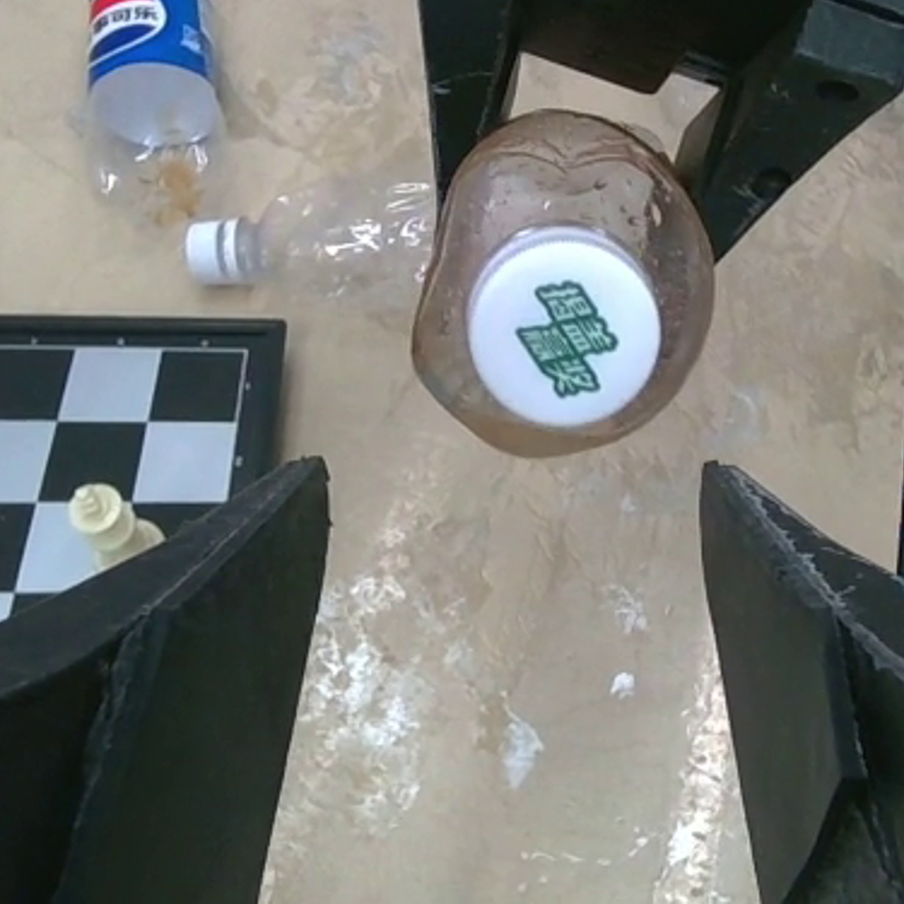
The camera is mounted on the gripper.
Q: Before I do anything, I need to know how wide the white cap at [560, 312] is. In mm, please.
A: 29 millimetres
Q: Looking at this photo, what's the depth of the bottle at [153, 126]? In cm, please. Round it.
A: 45 centimetres
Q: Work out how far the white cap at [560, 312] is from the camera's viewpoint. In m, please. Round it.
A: 0.14 metres
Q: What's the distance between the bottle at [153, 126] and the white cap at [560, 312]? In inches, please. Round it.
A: 15 inches
